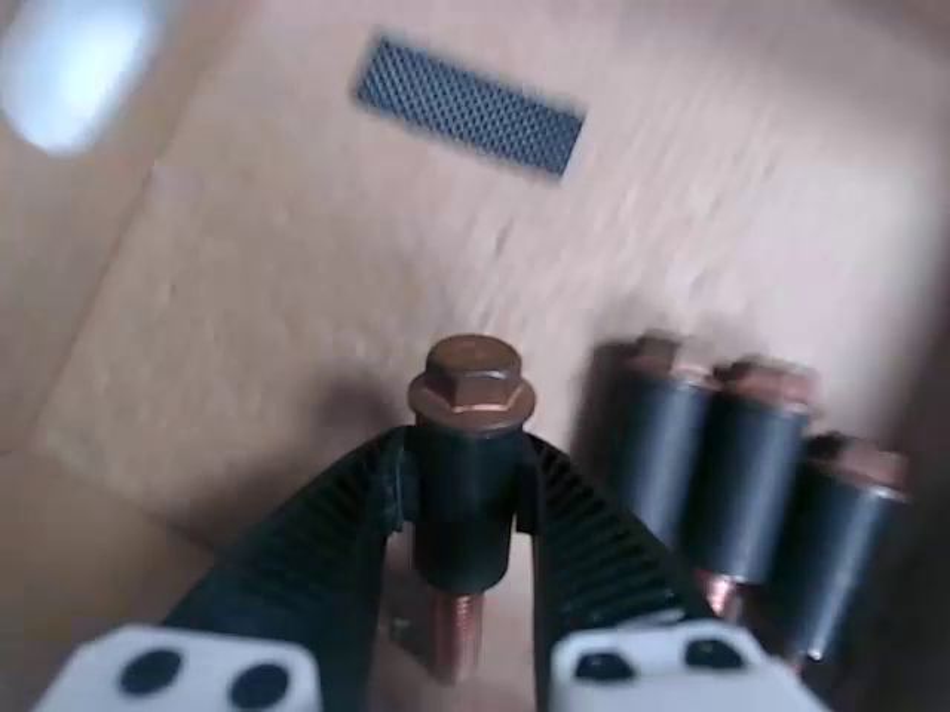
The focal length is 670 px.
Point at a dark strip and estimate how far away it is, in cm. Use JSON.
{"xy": [466, 103], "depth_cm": 14.6}
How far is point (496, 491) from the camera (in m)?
0.122
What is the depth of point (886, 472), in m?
0.134
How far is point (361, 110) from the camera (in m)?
0.145
